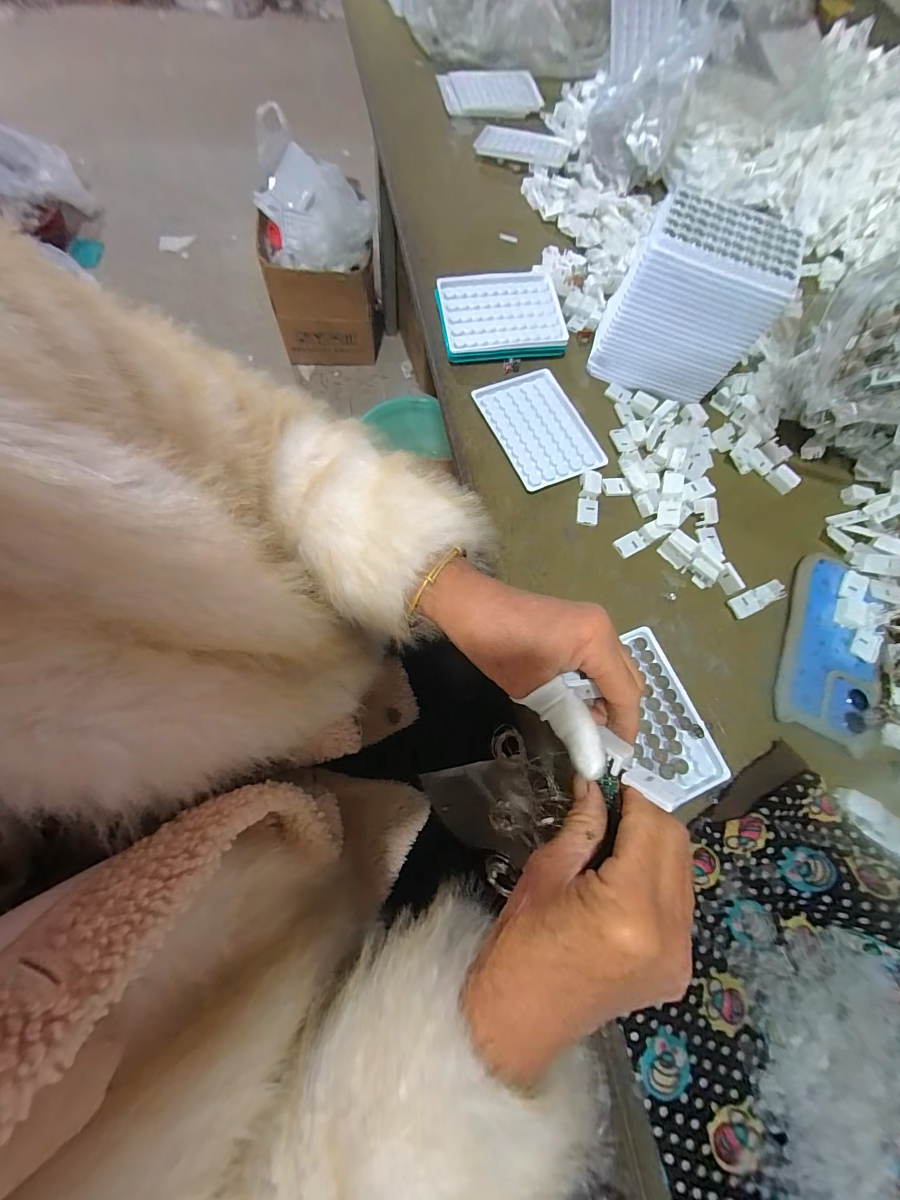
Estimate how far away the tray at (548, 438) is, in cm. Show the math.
Edge pixels: (508, 379), (567, 481)
True span ≈ 12.1 cm
Apparent span = sqrt((567 - 508)^2 + (481 - 379)^2) = 118 px
Focal length ≈ 400 px
Depth = focal length * true span / apparent span = 400 * 12.1 / 118 = 41.0 cm
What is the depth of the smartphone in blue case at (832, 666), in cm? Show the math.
Edge pixels: (835, 559), (822, 737)
True span ≈ 16.1 cm
Apparent span = sqrt((835 - 822)^2 + (737 - 559)^2) = 178 px
Depth = focal length * true span / apparent span = 400 * 16.1 / 178 = 36.2 cm
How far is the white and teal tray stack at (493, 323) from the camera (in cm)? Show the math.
Edge pixels: (439, 317), (564, 318)
True span ≈ 13.8 cm
Apparent span = sqrt((564 - 439)^2 + (318 - 317)^2) = 125 px
Depth = focal length * true span / apparent span = 400 * 13.8 / 125 = 44.2 cm
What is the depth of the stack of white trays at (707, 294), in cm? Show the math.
Edge pixels: (751, 209), (651, 394)
True span ≈ 20.7 cm
Apparent span = sqrt((751 - 651)^2 + (394 - 209)^2) = 210 px
Depth = focal length * true span / apparent span = 400 * 20.7 / 210 = 39.4 cm
